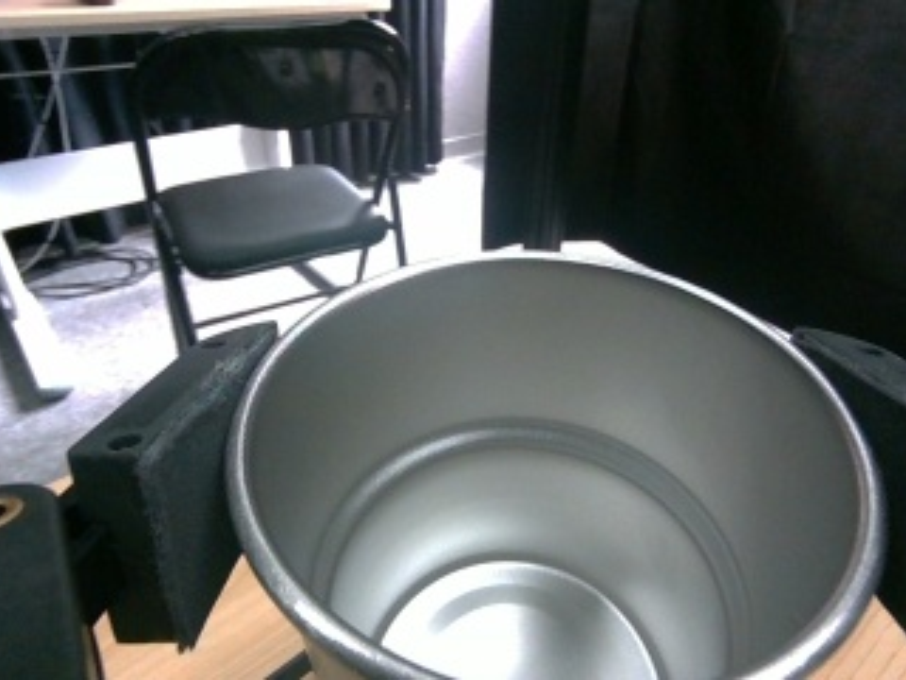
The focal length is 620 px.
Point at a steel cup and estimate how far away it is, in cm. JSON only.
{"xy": [553, 480], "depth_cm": 12.4}
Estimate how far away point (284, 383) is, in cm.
8.6
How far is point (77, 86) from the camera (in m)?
1.61
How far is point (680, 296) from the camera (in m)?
0.10
